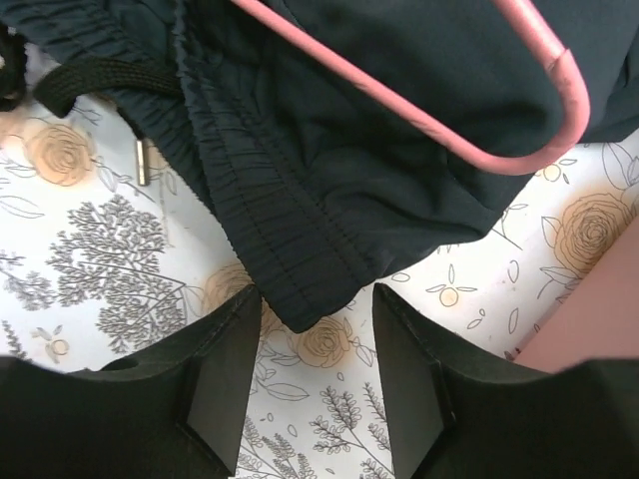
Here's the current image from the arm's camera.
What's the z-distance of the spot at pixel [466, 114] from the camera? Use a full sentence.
The range from the camera to the spot at pixel [466, 114] is 5.2 in.
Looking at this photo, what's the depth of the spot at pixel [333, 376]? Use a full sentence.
Measured from the camera, the spot at pixel [333, 376] is 7.5 in away.
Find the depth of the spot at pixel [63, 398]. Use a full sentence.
From the lens, the spot at pixel [63, 398] is about 1.6 in away.
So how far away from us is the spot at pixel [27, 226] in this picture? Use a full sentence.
The distance from the camera to the spot at pixel [27, 226] is 7.0 in.
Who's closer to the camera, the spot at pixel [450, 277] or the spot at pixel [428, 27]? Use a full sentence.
Between the spot at pixel [450, 277] and the spot at pixel [428, 27], the one more in the foreground is the spot at pixel [428, 27].
